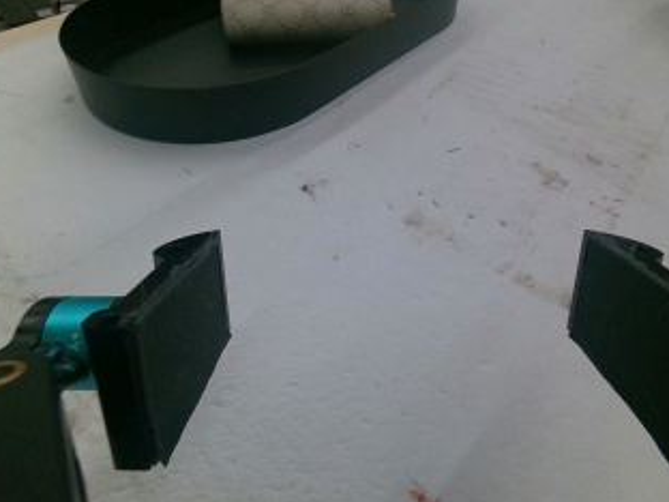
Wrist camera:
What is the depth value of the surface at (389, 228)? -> 19.9cm
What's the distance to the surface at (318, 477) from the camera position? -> 13.0cm
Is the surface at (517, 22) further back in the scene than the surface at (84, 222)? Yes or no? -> yes
